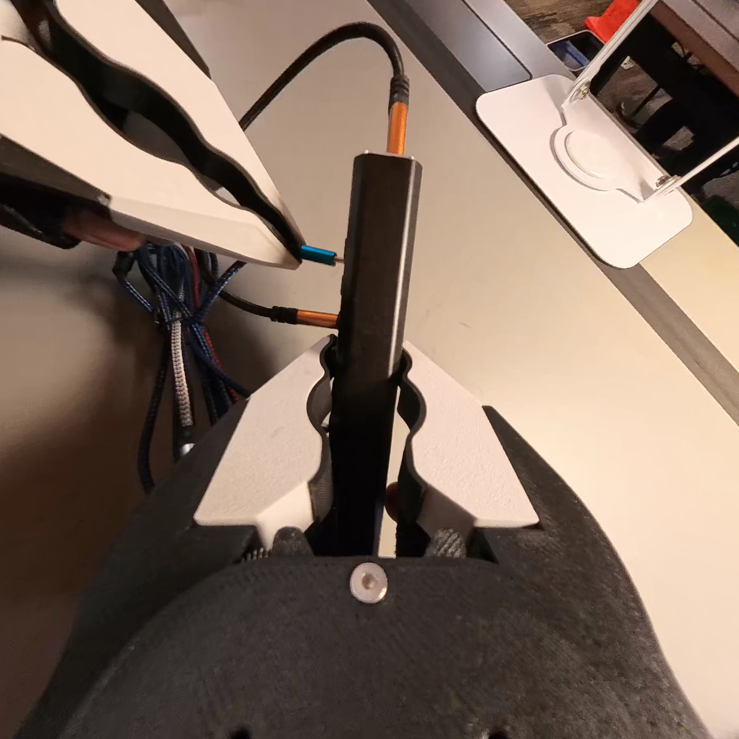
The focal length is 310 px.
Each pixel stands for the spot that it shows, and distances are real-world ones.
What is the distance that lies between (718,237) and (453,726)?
50.6 cm

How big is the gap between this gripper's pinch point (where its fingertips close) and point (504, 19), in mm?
497

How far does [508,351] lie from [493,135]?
231 millimetres

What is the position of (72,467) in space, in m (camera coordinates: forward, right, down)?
(0.158, -0.151, 0.050)

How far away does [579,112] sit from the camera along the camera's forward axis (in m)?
0.337

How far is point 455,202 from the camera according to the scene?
27.0cm

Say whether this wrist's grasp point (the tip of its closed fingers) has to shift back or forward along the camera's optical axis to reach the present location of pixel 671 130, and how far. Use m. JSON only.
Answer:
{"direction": "forward", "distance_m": 1.285}

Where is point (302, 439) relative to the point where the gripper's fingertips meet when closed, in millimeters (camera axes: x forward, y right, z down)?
(-71, -16, 32)

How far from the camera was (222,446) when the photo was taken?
0.079 m

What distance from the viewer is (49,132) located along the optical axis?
84 millimetres

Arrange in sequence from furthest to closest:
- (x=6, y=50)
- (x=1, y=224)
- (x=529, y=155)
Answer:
(x=529, y=155), (x=1, y=224), (x=6, y=50)

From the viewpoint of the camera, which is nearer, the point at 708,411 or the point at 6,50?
the point at 6,50

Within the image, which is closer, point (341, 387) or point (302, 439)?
point (302, 439)

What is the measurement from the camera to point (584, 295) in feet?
0.882

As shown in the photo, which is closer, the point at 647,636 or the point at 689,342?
the point at 647,636

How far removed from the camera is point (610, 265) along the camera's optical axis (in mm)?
283

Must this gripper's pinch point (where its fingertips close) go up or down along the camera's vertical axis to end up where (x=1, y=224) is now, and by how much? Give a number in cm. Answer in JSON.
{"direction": "up", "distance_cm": 3.4}

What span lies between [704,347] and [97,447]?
46.3 cm

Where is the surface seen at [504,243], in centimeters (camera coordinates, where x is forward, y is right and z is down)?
(26.8, 11.6, -10.8)

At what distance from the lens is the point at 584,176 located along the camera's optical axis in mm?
305

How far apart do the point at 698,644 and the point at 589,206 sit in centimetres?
34.8

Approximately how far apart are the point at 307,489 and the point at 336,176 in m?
0.258

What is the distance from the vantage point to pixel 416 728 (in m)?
0.038

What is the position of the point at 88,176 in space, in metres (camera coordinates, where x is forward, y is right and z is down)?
(0.089, -0.081, -0.055)

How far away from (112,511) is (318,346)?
139 mm

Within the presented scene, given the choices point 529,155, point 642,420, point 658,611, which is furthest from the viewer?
point 529,155

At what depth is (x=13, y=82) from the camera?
80 mm
